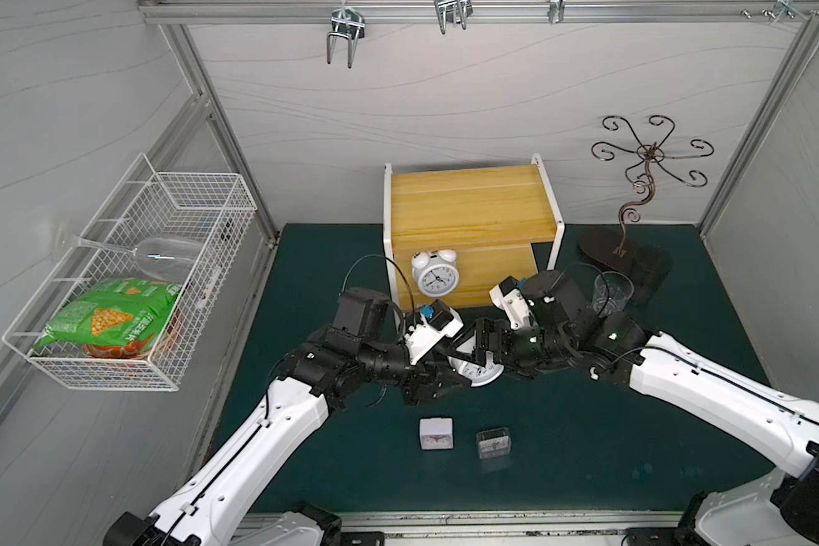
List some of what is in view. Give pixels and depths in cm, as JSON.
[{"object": "dark metal jewelry stand", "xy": [646, 268], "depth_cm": 100.6}]
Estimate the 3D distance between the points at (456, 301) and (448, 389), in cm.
23.6
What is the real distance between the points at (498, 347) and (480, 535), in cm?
37.6
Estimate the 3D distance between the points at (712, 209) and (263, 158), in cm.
113.6
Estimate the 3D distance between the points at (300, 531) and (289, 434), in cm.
21.3
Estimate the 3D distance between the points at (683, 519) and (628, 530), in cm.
12.7
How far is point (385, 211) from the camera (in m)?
0.77
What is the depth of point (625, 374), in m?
0.52
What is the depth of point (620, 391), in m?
0.55
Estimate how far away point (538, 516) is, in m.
0.82
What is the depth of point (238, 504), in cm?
42.9
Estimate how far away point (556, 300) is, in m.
0.56
